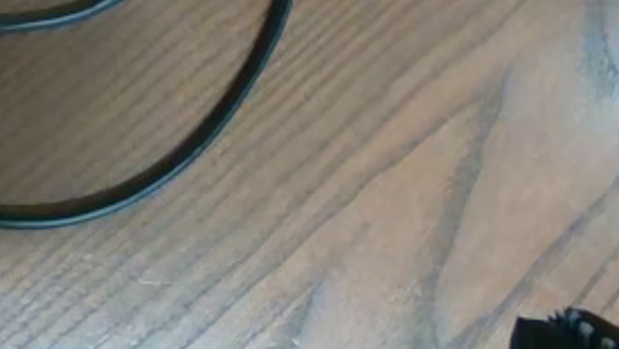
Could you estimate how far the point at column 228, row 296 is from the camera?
The camera is 22.7 cm from the point at column 228, row 296.

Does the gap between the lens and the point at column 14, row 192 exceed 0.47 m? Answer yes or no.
No.

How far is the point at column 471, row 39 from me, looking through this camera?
Maybe 28.7 cm.

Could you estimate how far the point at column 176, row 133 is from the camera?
22.3 cm from the camera.

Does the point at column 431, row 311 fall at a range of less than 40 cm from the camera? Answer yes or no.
Yes.

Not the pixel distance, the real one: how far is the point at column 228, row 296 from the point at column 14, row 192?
Roughly 7.2 cm in a straight line.

